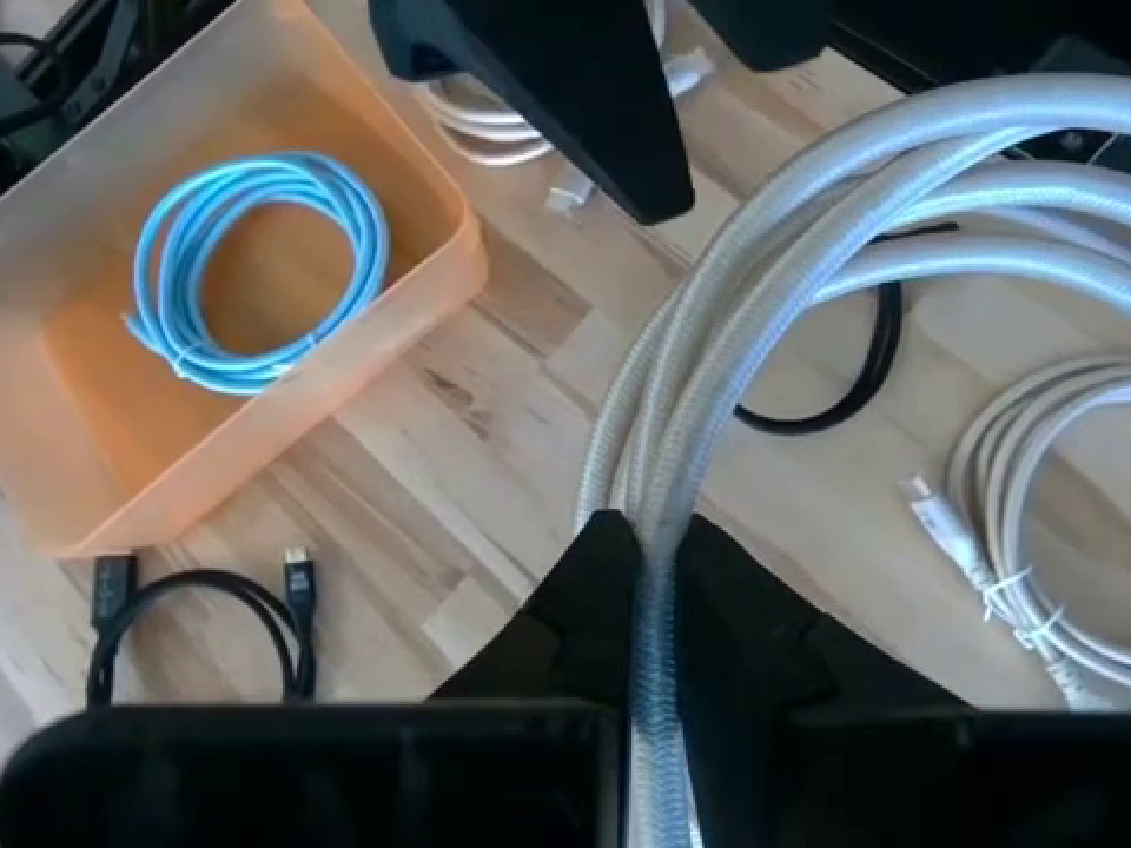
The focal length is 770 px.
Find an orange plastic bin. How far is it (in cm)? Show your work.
Pixel: (121, 448)
Edges: (66, 146), (302, 434)
Size in pixels = sqrt((302 - 66)^2 + (434 - 146)^2) = 372 px
True size: about 19.1 cm
Depth = focal length * true size / size in pixels = 770 * 19.1 / 372 = 39.5 cm
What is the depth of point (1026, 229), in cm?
11.4
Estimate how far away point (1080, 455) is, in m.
0.337
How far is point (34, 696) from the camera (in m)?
0.402
